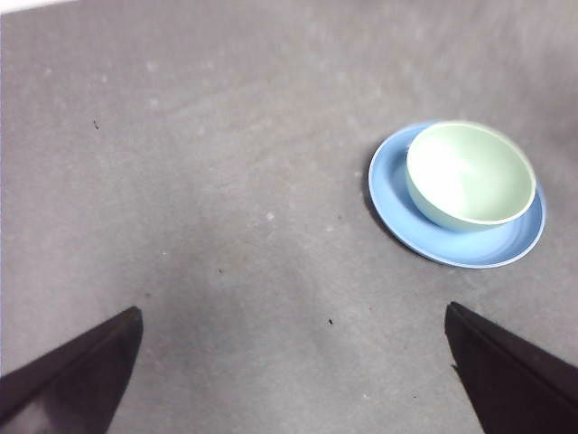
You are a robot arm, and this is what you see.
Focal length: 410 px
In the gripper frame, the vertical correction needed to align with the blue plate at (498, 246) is 11.7 centimetres down.
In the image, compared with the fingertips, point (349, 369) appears lower.
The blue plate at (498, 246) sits 39.7 centimetres from the gripper's fingertips.
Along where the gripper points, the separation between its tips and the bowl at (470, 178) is 38.1 centimetres.
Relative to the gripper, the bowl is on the right.
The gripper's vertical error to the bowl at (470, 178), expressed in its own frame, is 6.0 centimetres down.
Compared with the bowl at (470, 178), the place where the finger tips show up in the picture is lower.
